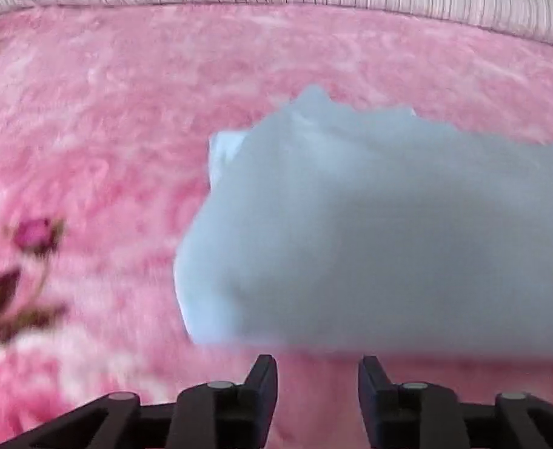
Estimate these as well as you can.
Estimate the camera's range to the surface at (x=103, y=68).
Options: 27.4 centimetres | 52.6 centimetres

52.6 centimetres

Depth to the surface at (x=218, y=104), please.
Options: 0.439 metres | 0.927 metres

0.439 metres

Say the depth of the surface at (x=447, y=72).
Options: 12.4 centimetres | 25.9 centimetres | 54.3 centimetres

54.3 centimetres

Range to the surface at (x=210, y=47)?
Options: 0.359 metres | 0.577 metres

0.577 metres

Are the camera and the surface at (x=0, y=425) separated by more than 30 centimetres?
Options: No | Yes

No

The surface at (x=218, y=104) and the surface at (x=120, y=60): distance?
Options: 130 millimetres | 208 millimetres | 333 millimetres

208 millimetres

